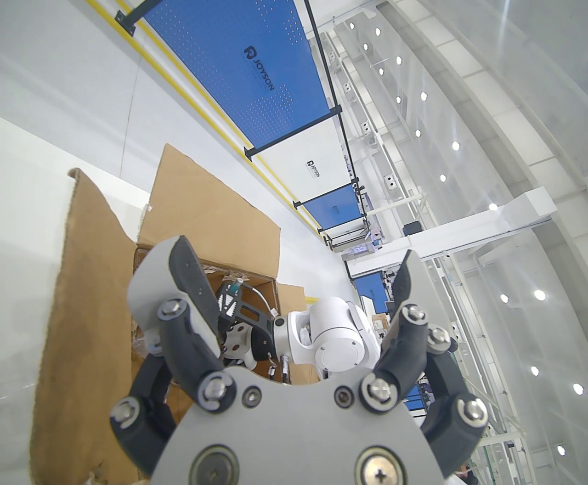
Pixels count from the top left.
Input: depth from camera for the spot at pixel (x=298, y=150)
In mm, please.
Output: 2625mm
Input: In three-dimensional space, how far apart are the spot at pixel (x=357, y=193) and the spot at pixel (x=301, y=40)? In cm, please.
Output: 242.6cm
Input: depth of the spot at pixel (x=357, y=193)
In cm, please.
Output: 370.6cm
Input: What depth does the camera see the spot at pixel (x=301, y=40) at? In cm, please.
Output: 160.3cm
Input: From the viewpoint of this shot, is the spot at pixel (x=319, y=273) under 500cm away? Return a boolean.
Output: true
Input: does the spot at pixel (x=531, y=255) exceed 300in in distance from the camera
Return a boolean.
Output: false
